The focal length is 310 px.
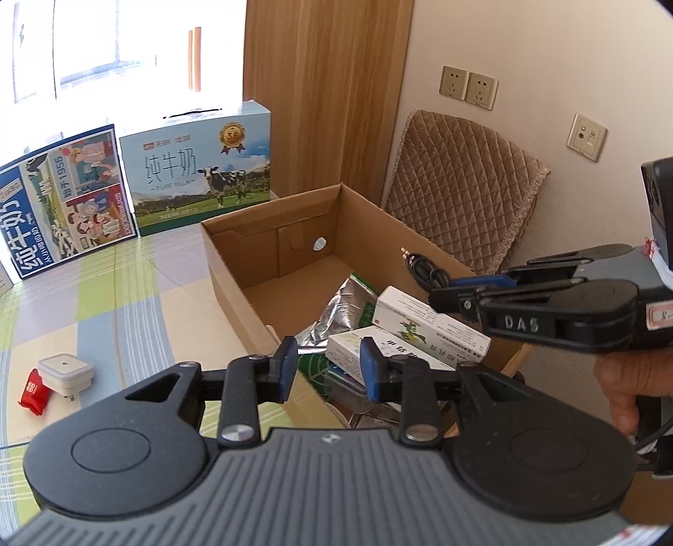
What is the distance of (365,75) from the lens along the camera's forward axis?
736mm

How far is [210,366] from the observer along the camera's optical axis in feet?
1.138

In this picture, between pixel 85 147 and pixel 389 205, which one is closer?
pixel 85 147

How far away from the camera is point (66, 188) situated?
1.228 feet

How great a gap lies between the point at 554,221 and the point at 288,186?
68.9 centimetres

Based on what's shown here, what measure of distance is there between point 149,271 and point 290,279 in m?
0.239

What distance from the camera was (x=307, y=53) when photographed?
0.607 metres

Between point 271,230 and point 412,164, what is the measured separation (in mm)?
576

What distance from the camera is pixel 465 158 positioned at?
70.5cm

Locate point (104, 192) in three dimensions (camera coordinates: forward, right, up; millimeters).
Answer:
(429, -390, 130)

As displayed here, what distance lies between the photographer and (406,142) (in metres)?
0.829

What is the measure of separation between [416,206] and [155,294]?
2.330 ft

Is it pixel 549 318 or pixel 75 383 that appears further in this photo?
pixel 75 383

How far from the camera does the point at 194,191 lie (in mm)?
527

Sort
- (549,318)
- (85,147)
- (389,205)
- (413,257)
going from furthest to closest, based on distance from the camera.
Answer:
1. (389,205)
2. (85,147)
3. (413,257)
4. (549,318)

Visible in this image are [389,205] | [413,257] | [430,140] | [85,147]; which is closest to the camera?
[413,257]

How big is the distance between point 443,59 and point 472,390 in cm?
89.5

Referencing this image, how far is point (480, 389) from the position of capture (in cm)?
7.5

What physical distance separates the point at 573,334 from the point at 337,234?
418 millimetres

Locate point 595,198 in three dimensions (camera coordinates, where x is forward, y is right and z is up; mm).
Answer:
(501, 592, 154)

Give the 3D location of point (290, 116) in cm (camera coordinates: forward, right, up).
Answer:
(69.0, -9.7, 36.4)

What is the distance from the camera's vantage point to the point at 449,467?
0.048 m

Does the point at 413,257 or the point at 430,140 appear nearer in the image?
the point at 413,257
